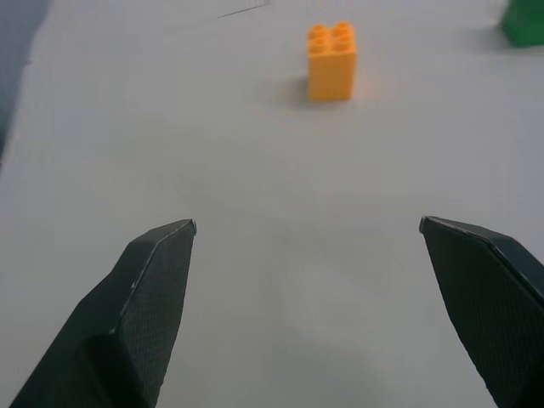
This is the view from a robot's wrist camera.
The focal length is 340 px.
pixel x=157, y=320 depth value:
2.7 inches
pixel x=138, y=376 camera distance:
2.4 inches
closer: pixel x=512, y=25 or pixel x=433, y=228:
pixel x=433, y=228
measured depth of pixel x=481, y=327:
2.8 inches
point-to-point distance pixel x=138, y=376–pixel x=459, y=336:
2.8 inches
